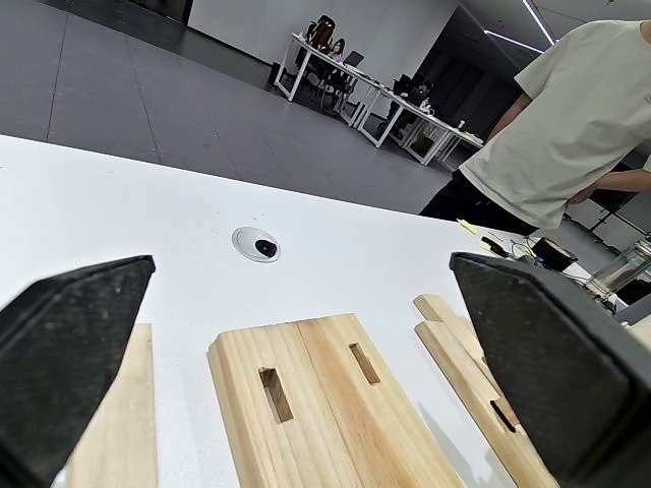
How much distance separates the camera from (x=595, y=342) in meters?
0.051

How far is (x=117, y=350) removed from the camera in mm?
78

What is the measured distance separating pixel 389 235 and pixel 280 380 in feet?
1.352

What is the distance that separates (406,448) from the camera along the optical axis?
219 mm

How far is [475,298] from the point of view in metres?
0.084

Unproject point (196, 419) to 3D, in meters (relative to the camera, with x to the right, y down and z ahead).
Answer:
(-0.078, 0.100, 0.190)

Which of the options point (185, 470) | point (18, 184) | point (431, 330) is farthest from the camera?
point (431, 330)

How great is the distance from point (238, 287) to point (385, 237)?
1.087 ft

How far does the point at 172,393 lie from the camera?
0.194 meters

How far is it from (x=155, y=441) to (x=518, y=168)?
3.887ft

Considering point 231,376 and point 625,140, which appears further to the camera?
point 625,140

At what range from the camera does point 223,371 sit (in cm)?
21.0

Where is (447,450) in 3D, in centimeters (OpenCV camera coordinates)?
(10.7, 16.6, 26.4)

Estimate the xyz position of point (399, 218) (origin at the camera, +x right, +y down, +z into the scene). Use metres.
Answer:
(0.175, -0.091, 0.703)

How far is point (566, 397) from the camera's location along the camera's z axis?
0.056m

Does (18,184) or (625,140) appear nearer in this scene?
(18,184)

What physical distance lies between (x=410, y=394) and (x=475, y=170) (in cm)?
102.1

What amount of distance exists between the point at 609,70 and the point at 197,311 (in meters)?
1.242

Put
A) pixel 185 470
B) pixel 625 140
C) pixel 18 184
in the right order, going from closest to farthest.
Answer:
pixel 185 470 → pixel 18 184 → pixel 625 140

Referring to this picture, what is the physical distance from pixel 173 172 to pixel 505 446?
47.1 cm

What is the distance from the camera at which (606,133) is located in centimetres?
89.5

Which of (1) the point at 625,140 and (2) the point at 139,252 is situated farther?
(1) the point at 625,140

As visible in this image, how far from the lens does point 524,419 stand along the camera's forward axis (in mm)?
68
